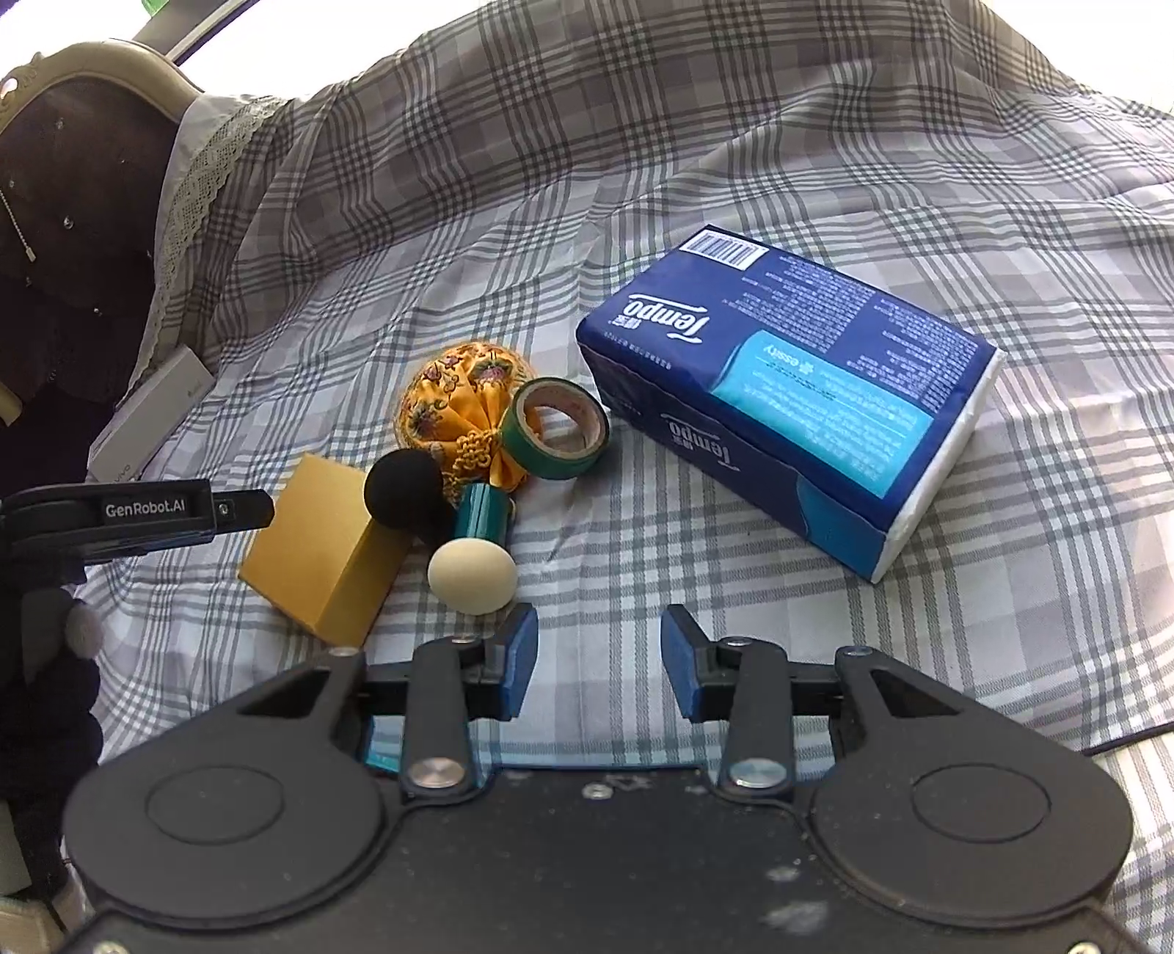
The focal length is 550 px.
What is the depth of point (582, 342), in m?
0.240
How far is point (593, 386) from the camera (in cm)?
29.4
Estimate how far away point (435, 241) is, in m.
0.459
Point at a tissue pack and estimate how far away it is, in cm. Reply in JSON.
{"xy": [808, 389], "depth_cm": 18.5}
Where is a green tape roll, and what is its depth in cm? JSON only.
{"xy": [548, 461], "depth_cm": 25.0}
